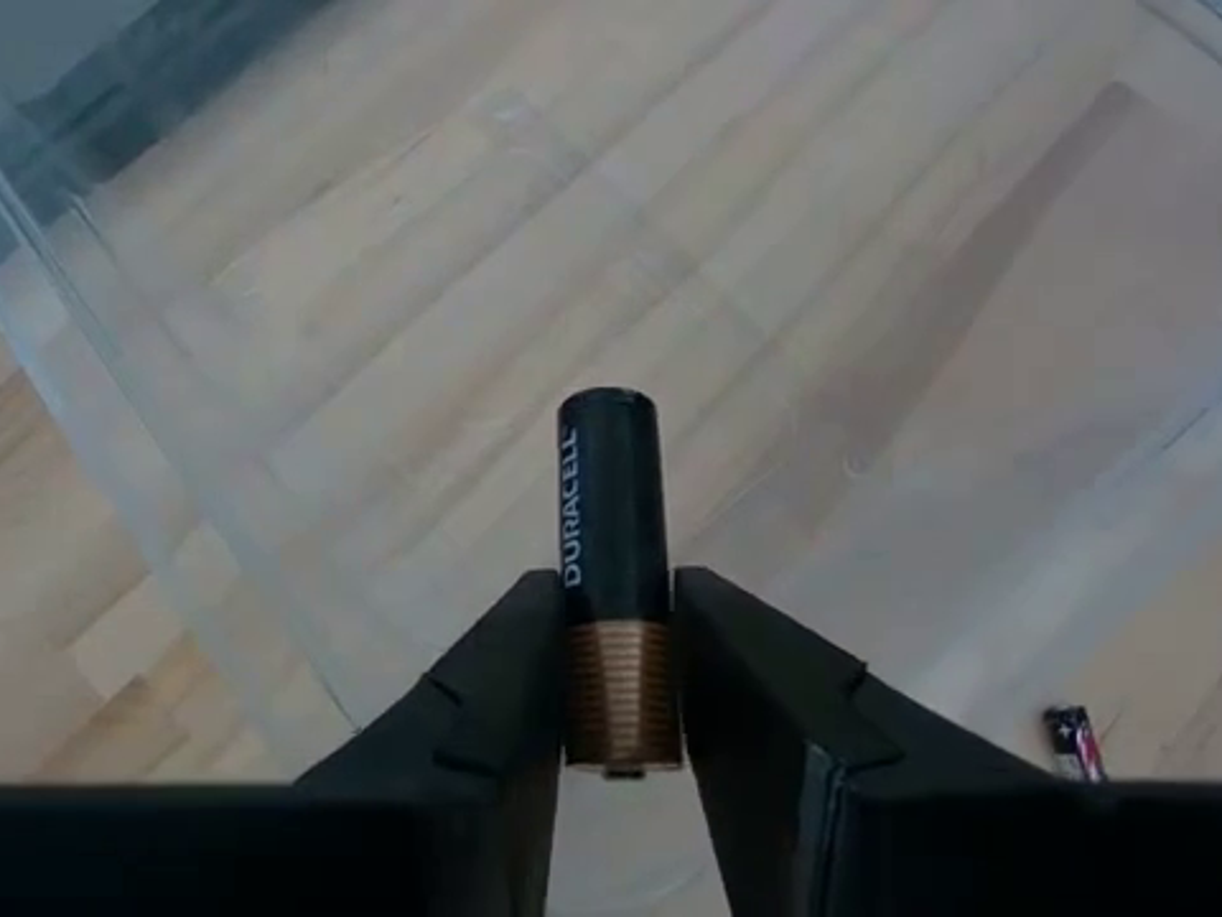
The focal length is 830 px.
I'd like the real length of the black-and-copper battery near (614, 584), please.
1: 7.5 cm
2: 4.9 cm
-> 2: 4.9 cm
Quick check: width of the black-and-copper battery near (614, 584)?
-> 1.4 cm.
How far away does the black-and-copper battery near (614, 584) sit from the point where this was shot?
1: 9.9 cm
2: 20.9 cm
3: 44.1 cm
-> 1: 9.9 cm
